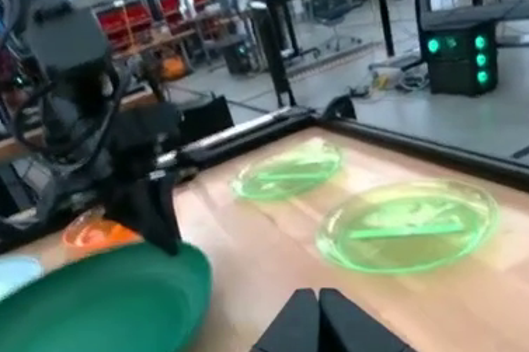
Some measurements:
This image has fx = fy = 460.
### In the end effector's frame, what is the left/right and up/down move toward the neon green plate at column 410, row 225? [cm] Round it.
Right: 11 cm and down: 8 cm.

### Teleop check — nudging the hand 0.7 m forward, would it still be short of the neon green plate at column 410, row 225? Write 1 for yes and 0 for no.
0

